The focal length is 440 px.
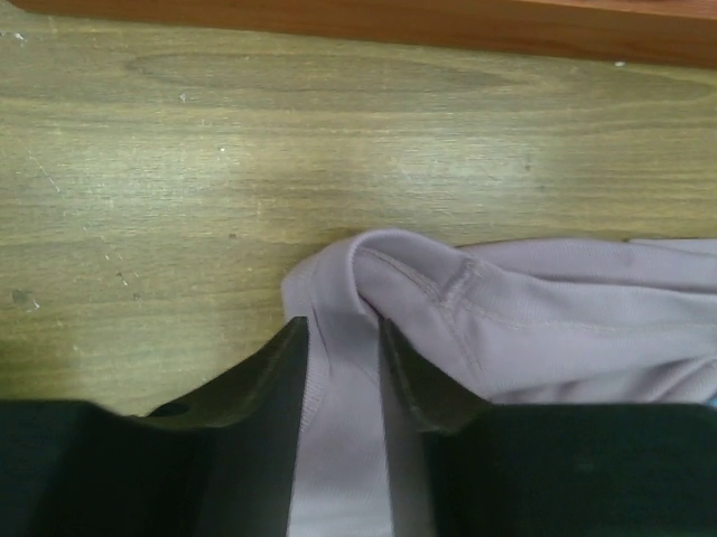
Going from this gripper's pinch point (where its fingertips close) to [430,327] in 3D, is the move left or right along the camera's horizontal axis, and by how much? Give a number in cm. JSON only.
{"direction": "right", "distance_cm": 3.4}

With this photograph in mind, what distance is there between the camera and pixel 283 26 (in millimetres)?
168

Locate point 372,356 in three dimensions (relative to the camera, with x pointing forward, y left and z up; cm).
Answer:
(17.7, -0.4, -3.3)

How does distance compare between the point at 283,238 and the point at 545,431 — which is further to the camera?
the point at 283,238

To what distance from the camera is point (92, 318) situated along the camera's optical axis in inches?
7.24

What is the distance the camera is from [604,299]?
0.185 metres

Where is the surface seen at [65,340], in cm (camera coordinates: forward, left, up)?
(18.4, 12.5, -2.8)

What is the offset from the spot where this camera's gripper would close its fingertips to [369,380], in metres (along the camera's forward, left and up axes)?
(0.031, -0.009, -0.025)

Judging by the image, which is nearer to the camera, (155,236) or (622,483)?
(622,483)

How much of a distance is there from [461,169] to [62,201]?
0.167m

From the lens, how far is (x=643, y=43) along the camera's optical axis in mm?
175

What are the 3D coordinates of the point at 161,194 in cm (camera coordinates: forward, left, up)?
(17.9, 8.2, 3.3)

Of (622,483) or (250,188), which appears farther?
(250,188)

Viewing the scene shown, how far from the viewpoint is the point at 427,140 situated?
7.54 inches

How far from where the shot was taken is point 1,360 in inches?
7.14

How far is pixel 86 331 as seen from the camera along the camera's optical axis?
0.605 feet

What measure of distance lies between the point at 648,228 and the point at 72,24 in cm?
26.6

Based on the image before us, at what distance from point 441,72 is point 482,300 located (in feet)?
0.325

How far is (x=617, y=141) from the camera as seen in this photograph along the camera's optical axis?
205mm

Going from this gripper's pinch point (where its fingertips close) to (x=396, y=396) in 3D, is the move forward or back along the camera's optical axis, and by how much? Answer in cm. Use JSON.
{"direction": "back", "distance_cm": 6.3}

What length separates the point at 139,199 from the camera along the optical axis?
0.178 meters

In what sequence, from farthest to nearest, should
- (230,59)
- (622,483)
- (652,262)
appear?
(652,262) → (230,59) → (622,483)

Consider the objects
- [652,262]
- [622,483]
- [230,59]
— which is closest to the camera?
[622,483]

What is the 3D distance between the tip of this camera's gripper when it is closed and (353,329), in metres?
0.022

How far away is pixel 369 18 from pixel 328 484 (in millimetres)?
184

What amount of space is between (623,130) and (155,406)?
250 millimetres
